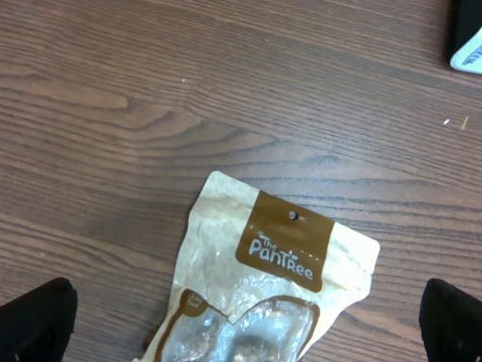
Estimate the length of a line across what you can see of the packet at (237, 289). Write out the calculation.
True span ≈ 13.7 cm
Endpoints: (176, 266), (330, 325)
Span in pixels = √((330 - 176)² + (325 - 266)²) = 165 px
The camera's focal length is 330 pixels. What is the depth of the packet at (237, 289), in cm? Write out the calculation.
Depth = focal length × true span / span in pixels = 330 × 13.7 / 165 = 27.4 cm
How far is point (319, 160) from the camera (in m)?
0.29
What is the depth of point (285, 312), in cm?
26.1
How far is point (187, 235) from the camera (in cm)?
27.7
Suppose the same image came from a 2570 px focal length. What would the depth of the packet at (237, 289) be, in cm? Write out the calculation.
Depth = focal length × true span / span in pixels = 2570 × 13.7 / 165 = 213.4 cm
